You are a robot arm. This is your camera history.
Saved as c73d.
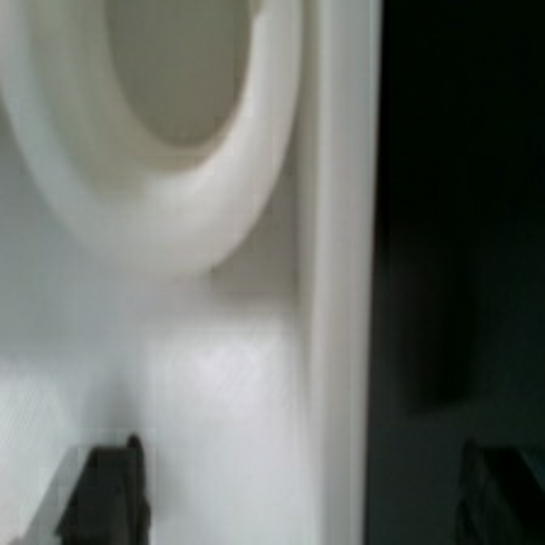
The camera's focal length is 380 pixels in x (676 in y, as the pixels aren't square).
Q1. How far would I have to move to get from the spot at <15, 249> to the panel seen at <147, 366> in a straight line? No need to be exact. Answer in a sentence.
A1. The estimated distance from the panel seen at <147, 366> to the spot at <15, 249> is 3 cm.

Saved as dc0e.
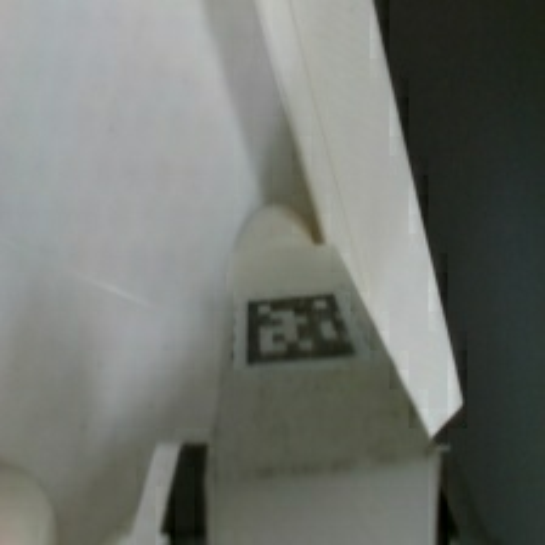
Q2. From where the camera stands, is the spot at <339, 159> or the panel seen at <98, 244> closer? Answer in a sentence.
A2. In the depth comparison of the spot at <339, 159> and the panel seen at <98, 244>, the closer one is the spot at <339, 159>.

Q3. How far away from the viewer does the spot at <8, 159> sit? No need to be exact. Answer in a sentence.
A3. The spot at <8, 159> has a depth from the camera of 12 cm.

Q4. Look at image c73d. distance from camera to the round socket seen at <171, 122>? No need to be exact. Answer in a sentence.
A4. The distance from the camera to the round socket seen at <171, 122> is 7 cm.

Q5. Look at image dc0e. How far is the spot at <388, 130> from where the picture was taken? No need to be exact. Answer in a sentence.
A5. The picture puts the spot at <388, 130> at a depth of 11 cm.

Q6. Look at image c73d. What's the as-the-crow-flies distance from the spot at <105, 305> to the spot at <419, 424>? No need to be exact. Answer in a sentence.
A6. The segment joining the spot at <105, 305> and the spot at <419, 424> has a length of 7 cm.

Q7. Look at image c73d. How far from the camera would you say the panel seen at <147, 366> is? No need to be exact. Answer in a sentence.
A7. The range from the camera to the panel seen at <147, 366> is 8 cm.

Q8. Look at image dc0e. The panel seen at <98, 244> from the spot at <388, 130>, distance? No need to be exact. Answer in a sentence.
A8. A straight line from the panel seen at <98, 244> to the spot at <388, 130> would be 10 cm long.

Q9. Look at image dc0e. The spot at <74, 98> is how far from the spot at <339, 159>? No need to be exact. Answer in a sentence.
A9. distance from the spot at <339, 159> to the spot at <74, 98> is roughly 8 cm

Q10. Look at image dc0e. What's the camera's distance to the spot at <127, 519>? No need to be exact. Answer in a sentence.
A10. The picture puts the spot at <127, 519> at a depth of 15 cm.

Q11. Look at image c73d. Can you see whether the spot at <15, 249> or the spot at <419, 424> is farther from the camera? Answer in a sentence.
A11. In terms of distance to the camera, between the spot at <15, 249> and the spot at <419, 424> the larger belongs to the spot at <419, 424>.

